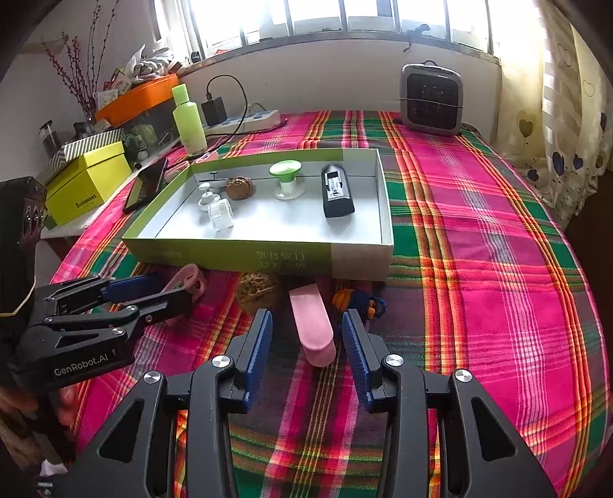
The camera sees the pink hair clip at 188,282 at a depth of 0.163 m.
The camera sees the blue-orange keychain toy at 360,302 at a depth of 0.132 m.
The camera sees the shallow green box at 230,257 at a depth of 0.164 m.
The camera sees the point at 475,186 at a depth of 0.220 m.
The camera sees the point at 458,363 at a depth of 0.108 m.
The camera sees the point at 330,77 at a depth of 0.479 m.
